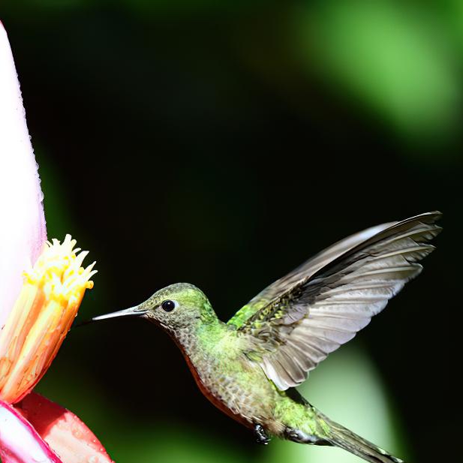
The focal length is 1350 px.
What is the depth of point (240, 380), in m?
0.448
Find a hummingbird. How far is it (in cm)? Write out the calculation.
Location: (293, 334)
Endpoints: (200, 388), (440, 229)
Apparent size = √((440 − 200)² + (388 − 229)²) = 288 px
True size ≈ 9.5 cm
Distance from the camera = focal length × true size / apparent size = 1350 × 9.5 / 288 = 44.5 cm
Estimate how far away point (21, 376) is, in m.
0.345
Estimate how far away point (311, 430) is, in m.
0.474
